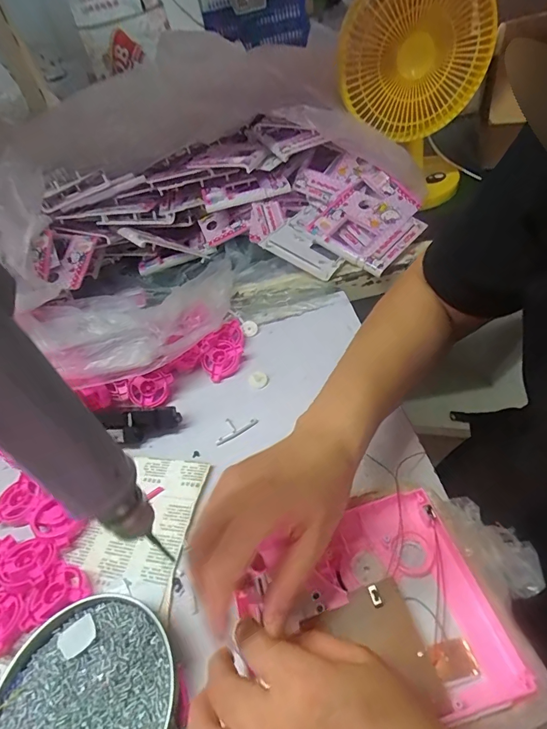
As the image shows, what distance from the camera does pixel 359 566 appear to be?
0.305 metres

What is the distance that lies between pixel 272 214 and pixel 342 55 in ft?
0.766

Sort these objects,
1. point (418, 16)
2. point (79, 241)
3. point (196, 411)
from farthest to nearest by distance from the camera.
1. point (79, 241)
2. point (418, 16)
3. point (196, 411)

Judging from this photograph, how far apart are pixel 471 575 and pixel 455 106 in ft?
2.152

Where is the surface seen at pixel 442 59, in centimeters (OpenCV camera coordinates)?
(24.1, -43.5, 58.3)

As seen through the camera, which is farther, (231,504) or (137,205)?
(137,205)

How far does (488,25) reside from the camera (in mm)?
559

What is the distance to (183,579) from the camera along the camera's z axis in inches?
13.85

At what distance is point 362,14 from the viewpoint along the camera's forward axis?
54.0 cm

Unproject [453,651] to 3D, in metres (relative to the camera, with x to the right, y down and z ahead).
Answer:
(0.114, 0.182, 0.259)

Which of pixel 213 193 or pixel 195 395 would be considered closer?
pixel 195 395

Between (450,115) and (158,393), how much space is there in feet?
1.986

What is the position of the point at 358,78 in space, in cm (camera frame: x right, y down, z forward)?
(12.2, -41.2, 58.9)

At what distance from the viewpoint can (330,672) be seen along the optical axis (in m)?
0.205

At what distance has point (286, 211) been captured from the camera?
693 millimetres

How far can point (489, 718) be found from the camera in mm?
229

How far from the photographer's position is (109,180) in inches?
25.26

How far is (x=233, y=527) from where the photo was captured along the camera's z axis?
8.96 inches

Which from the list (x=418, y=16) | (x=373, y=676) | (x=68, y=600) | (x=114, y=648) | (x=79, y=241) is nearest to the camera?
(x=373, y=676)

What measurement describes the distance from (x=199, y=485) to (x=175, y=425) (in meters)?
0.085

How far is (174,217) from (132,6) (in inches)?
50.34

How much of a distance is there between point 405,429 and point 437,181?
0.529 meters
